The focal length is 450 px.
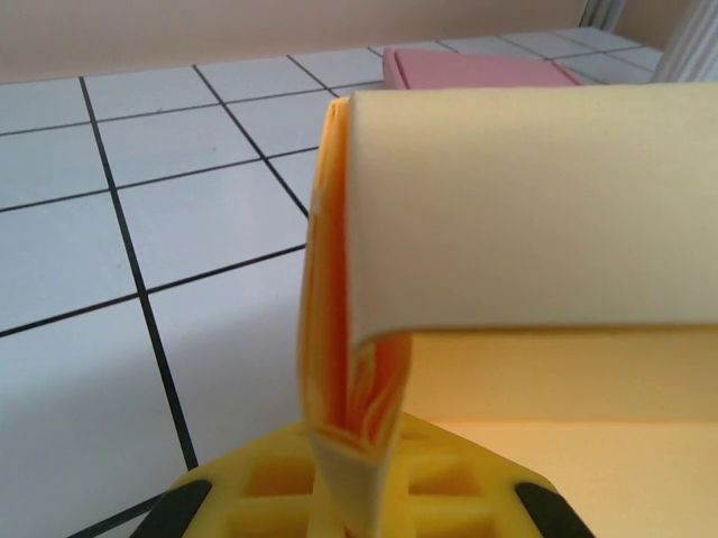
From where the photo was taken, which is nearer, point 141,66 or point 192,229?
point 192,229

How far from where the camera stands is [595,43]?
605 millimetres

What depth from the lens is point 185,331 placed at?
0.200 m

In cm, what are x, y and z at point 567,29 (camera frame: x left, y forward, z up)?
(-30.9, 64.6, 35.6)

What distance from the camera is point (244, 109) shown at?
1.218 feet

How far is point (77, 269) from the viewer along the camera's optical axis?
0.729 feet

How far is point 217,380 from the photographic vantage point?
0.599 feet

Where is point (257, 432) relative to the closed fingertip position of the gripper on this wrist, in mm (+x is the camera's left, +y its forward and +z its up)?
(39, 74, -27)

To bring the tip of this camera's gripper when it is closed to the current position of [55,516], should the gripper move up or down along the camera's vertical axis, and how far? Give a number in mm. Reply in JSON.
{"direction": "down", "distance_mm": 45}

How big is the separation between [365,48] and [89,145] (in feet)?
1.079

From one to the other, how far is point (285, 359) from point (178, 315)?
0.185 ft

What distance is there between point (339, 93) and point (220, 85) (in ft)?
0.357

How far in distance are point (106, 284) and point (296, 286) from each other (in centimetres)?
9.3

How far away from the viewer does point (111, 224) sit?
0.820 feet

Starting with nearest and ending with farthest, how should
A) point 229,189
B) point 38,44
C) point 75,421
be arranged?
point 75,421, point 229,189, point 38,44

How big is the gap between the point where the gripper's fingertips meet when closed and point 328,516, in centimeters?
3.8

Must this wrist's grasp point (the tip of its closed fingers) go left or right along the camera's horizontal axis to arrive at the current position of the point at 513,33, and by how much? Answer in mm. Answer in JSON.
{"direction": "right", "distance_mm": 229}

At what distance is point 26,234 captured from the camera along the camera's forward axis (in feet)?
0.782

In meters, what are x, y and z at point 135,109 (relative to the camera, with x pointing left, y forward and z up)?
(0.180, 0.357, 0.132)

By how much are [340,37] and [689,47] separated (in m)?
0.349

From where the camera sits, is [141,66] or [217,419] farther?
[141,66]

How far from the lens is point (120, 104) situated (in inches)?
14.22

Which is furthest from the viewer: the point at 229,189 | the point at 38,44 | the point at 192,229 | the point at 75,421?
the point at 38,44

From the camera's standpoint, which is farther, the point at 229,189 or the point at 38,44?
the point at 38,44

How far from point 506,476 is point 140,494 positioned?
5.27 inches

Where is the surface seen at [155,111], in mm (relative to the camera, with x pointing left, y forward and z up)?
(164, 357, 130)

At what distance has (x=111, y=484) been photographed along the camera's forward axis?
150 millimetres
